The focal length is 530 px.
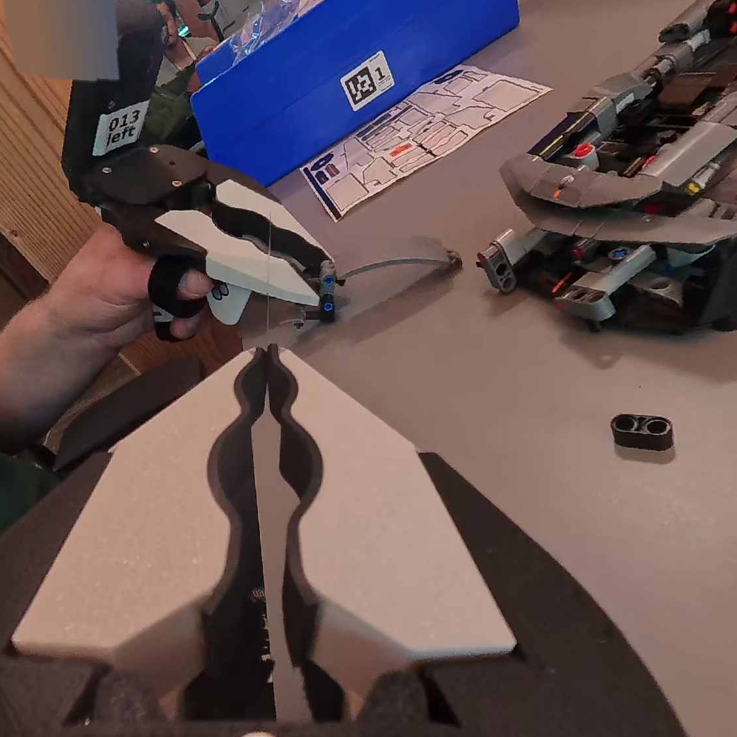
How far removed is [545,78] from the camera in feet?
1.328

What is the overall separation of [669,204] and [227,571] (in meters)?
0.198

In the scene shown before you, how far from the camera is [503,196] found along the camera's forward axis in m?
0.323

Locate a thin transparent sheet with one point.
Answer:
(394, 279)

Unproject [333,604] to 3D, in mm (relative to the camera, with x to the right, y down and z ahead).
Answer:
(-5, 31, 67)

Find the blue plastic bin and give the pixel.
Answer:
[372,45]

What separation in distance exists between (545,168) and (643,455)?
11.6cm

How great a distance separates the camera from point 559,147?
238 millimetres

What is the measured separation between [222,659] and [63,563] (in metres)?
0.138

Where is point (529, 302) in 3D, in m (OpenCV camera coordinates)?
(0.066, -0.028, 0.251)

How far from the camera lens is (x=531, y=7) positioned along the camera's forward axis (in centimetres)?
52.1

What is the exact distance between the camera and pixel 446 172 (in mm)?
374

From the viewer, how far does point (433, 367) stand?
24.6 centimetres

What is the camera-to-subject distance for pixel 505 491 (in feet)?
0.620

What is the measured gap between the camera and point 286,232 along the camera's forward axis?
307 millimetres

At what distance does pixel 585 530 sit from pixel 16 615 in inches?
6.13
